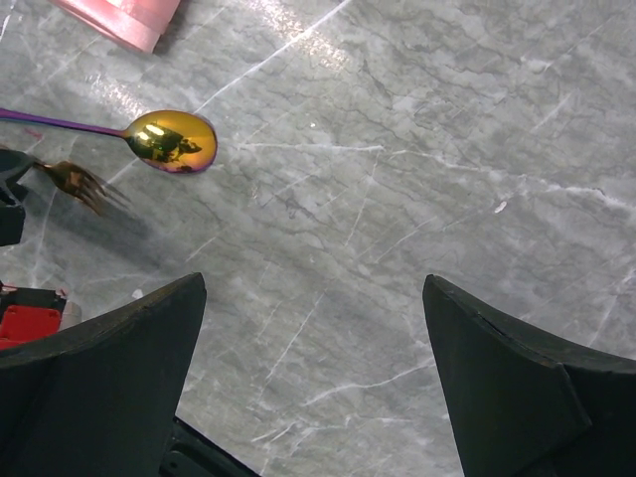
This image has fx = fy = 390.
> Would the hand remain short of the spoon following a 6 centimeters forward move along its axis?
yes
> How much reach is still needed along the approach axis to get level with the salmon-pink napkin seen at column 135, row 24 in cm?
16.0 centimeters
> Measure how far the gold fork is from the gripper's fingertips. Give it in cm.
23.1 centimeters
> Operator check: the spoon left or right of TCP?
left
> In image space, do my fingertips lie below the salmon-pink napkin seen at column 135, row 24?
yes
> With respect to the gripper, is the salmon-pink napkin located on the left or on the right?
left
